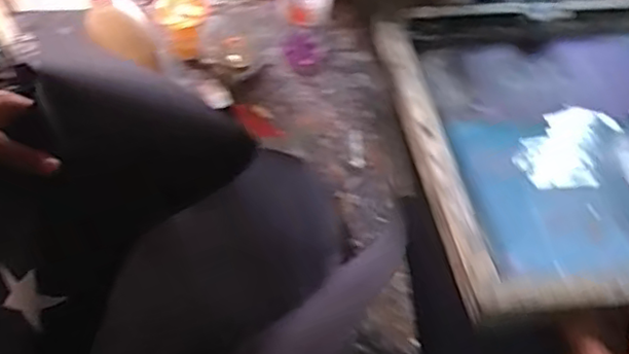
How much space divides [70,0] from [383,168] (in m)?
0.54

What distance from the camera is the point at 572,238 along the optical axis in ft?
2.39

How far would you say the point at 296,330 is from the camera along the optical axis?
825mm

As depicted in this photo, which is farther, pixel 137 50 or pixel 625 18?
pixel 625 18

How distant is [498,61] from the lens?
38.16 inches

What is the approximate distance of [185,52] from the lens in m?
0.99

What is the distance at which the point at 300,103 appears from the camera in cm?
99.7

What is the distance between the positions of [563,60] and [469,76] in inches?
5.41

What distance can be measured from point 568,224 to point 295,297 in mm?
326

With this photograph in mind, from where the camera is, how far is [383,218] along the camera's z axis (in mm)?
926

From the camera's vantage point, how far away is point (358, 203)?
0.94 meters

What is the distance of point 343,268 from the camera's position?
809 mm

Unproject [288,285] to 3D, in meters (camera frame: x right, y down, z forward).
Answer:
(-0.031, 0.130, 0.798)

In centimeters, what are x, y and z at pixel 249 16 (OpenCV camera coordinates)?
(-10.0, -24.5, 102.2)

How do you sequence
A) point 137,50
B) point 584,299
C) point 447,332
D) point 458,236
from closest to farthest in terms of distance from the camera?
point 584,299 → point 458,236 → point 447,332 → point 137,50

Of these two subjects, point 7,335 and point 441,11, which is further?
point 441,11

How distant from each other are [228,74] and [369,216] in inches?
11.69

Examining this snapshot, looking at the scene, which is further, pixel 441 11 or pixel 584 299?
pixel 441 11

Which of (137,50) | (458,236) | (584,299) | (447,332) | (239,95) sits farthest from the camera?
(239,95)

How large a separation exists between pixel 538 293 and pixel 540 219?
0.14m

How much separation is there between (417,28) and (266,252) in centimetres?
43.9

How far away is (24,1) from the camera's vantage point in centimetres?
101.4

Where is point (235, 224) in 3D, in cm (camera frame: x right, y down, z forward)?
(-8.9, 5.4, 75.9)
